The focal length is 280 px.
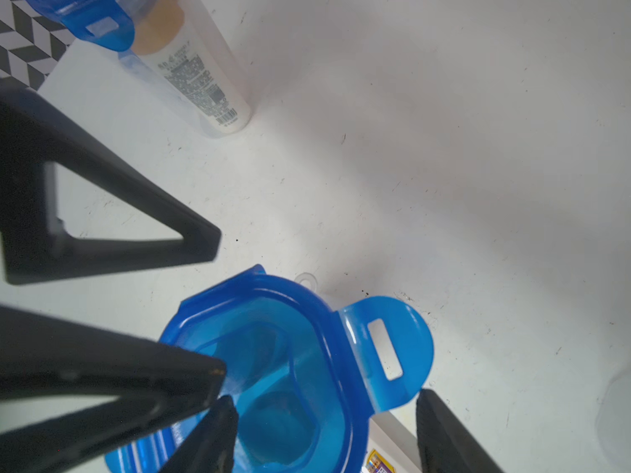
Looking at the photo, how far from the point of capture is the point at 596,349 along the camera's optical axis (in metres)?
0.198

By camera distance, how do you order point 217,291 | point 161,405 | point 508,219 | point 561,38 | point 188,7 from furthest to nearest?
point 561,38 → point 508,219 → point 188,7 → point 217,291 → point 161,405

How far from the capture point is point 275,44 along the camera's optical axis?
302 millimetres

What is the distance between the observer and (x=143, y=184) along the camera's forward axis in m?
0.105

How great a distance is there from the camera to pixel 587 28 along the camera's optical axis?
0.801 ft

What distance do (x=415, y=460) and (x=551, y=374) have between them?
0.114m

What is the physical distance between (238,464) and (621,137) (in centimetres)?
32.4

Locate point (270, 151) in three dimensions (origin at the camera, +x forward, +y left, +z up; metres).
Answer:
(0.278, 0.043, 0.077)

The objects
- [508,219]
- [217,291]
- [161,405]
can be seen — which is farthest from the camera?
[508,219]

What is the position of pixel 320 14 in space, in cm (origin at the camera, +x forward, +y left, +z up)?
(29.8, -0.5, 21.1)

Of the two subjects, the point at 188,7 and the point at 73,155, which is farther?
the point at 188,7

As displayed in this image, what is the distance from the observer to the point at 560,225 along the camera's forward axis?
218 mm

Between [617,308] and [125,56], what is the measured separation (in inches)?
14.63

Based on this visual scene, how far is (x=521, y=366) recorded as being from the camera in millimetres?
205

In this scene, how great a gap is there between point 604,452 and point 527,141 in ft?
0.705

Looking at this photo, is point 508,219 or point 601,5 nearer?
point 508,219

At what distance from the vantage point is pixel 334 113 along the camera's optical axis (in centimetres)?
27.3

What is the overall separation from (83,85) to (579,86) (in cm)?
51.9

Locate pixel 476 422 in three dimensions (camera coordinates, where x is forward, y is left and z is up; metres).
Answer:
(0.204, -0.117, -0.128)

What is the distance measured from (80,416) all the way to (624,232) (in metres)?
0.320

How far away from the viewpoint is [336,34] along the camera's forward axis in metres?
0.290

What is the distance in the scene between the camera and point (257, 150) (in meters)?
0.282

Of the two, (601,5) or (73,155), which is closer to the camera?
(73,155)
